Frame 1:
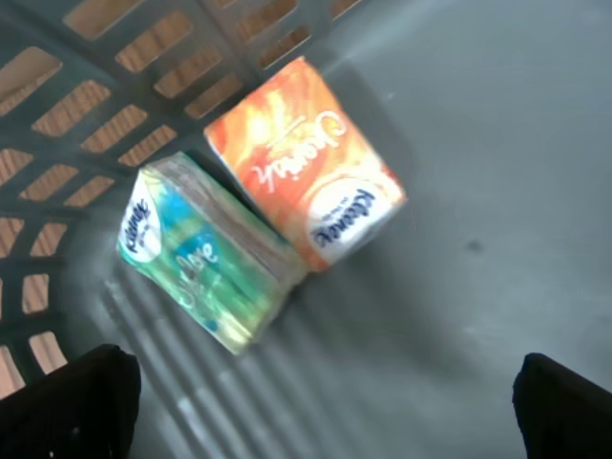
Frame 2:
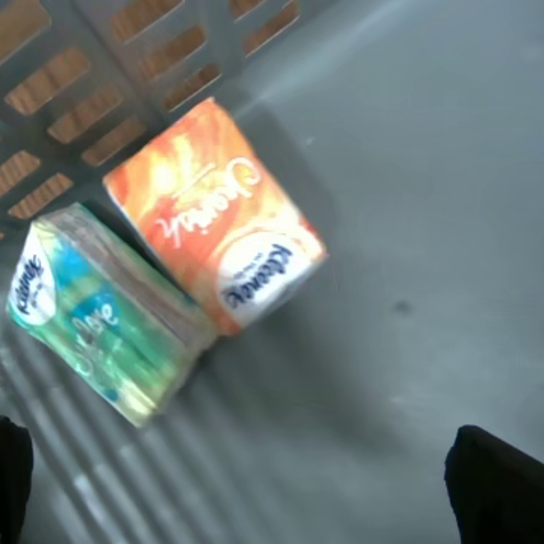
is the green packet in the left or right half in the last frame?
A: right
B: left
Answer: B
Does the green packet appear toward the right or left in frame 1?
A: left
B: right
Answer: A
